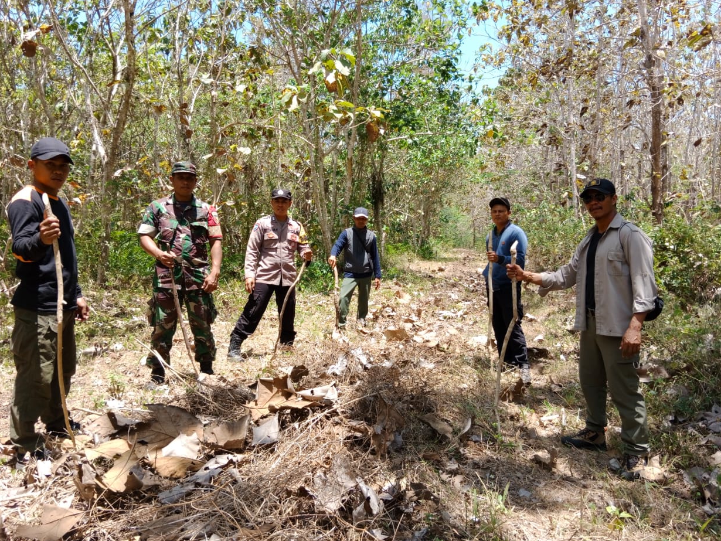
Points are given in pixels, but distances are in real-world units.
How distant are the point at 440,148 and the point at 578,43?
20.7 feet

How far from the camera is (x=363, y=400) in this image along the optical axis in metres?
3.35

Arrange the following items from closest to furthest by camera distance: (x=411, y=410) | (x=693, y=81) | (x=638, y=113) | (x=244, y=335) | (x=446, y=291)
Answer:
(x=411, y=410) → (x=244, y=335) → (x=693, y=81) → (x=446, y=291) → (x=638, y=113)

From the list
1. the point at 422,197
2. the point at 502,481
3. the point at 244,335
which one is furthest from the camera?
the point at 422,197

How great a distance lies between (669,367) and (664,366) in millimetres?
46

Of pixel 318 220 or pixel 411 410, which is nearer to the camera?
pixel 411 410

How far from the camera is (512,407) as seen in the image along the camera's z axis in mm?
4025

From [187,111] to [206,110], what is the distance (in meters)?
6.32

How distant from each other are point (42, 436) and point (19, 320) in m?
0.76

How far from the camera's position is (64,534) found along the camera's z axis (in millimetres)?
2172

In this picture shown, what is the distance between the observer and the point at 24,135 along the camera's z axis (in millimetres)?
7885

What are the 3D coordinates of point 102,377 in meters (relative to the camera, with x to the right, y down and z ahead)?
(-2.53, 1.05, 4.62)

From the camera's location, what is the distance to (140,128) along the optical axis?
11759 mm

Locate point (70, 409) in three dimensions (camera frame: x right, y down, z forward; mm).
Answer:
(-1844, 884, 3007)

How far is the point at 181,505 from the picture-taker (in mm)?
2368

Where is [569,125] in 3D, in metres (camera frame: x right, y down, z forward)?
(4.38, -3.05, 9.77)

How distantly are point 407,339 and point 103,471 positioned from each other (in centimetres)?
329

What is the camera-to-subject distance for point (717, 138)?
557 inches

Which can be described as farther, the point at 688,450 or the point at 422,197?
the point at 422,197

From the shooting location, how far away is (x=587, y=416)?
11.4ft

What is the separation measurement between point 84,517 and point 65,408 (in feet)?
1.74

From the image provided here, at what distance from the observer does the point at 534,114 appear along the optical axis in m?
13.4

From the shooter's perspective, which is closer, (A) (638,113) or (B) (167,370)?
(B) (167,370)
